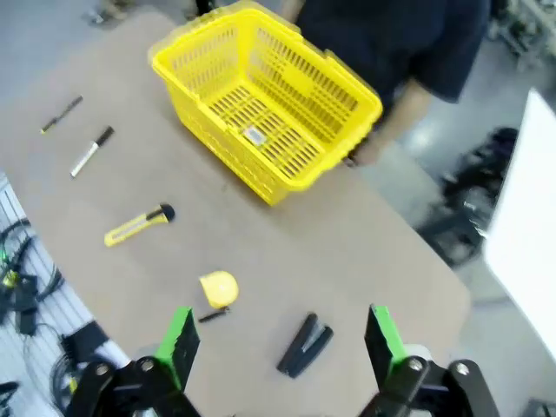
the spot at <339, 71> or the spot at <488, 127> farther away:
spot at <488, 127>
the spot at <426, 57> depth (cm):
56.7
distance from camera to the stapler @ <305, 345> (cm):
52.2
distance from the spot at <442, 282> to the stapler @ <305, 345> (cm):
35.4
the spot at <442, 282> camera range (cm):
63.7
deeper object, the spot at <464, 248> vs the spot at <287, 346>:
spot at <464, 248>
camera range to the spot at <506, 228> (cm):
75.4
